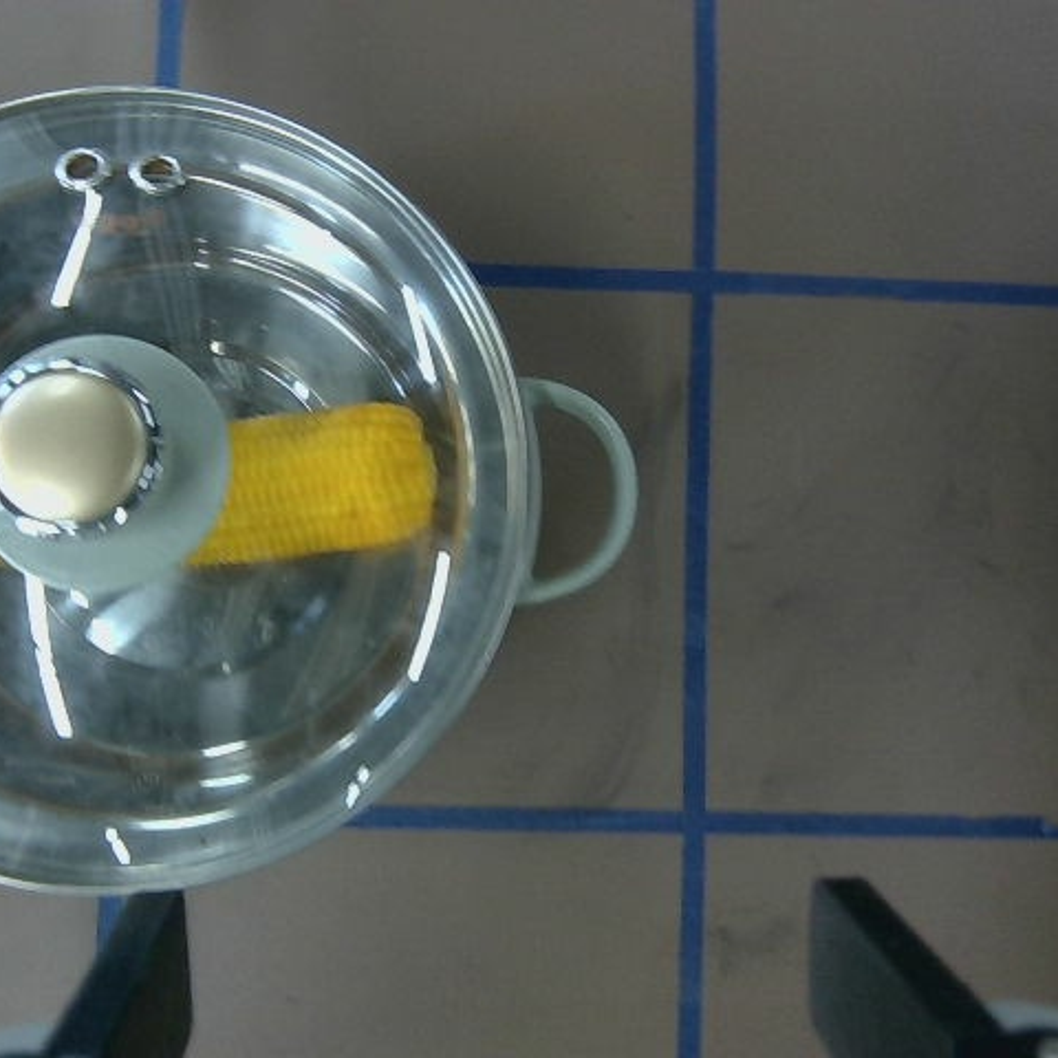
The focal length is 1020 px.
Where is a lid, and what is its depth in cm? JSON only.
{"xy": [117, 446], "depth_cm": 24.9}
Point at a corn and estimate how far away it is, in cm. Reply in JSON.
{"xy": [325, 483], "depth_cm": 34.1}
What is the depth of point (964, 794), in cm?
43.4
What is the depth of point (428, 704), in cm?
31.2
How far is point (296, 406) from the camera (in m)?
0.382
